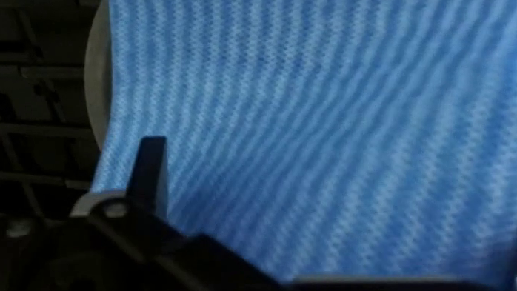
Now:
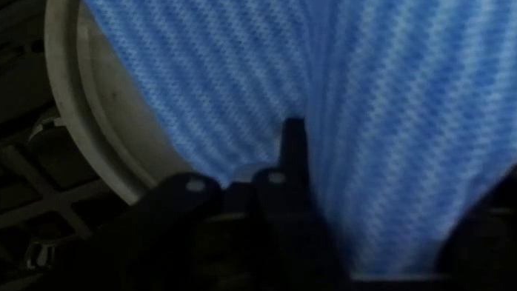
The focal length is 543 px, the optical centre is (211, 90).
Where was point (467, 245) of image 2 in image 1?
on the gripper
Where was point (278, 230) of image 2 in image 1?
on the gripper
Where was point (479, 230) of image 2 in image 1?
on the gripper
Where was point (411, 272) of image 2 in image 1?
on the gripper
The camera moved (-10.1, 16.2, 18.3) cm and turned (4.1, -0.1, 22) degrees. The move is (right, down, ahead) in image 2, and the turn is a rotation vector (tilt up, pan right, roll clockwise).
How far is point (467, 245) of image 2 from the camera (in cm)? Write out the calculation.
Same point in image 1: it moves with the camera, so can't triangulate
Depth: about 10.2 cm
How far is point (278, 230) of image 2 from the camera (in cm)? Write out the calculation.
Same point in image 1: it moves with the camera, so can't triangulate
Depth: about 9.9 cm
